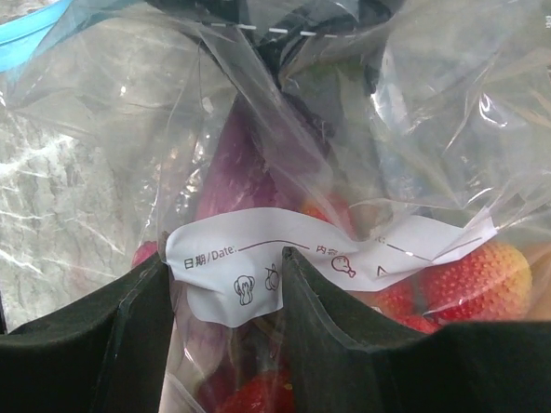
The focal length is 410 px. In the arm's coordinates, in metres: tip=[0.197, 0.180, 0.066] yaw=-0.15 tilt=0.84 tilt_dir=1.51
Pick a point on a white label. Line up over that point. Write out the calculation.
White label: pixel (223, 250)
Going straight down, the gripper lands at: (228, 255)
Gap right in the image ≈ 0.001 m
Gap up in the image ≈ 0.004 m
Image right, in the arm's axes = (cos(yaw), sin(yaw)) = (cos(-0.15), sin(-0.15)) = (0.989, -0.149)
Image up, in the arm's axes = (-sin(yaw), cos(yaw)) = (0.149, 0.989)
Move = gap right × image right + gap up × image up = 0.001 × (0.989, -0.149) + 0.004 × (0.149, 0.989) = (0.002, 0.004) m
Goal = tip + move = (0.197, 0.180) + (0.002, 0.004) = (0.199, 0.184) m
Length of the move = √(0.002² + 0.004²) = 0.004 m
Lined up before moving (within 0.02 m)? 0.004 < 0.02, so yes
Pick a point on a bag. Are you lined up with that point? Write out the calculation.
Bag: pixel (322, 118)
Going straight down, the gripper lands at: (228, 255)
Gap right in the image ≈ 0.040 m
Gap up in the image ≈ 0.060 m
Image right, in the arm's axes = (cos(yaw), sin(yaw)) = (cos(-0.15), sin(-0.15)) = (0.989, -0.149)
Image up, in the arm's axes = (-sin(yaw), cos(yaw)) = (0.149, 0.989)
Move = gap right × image right + gap up × image up = 0.040 × (0.989, -0.149) + 0.060 × (0.149, 0.989) = (0.049, 0.053) m
Goal = tip + move = (0.197, 0.180) + (0.049, 0.053) = (0.246, 0.233) m
Length of the move = √(0.049² + 0.053²) = 0.072 m
Lined up (within 0.02 m)? 0.072 ≥ 0.02, so no
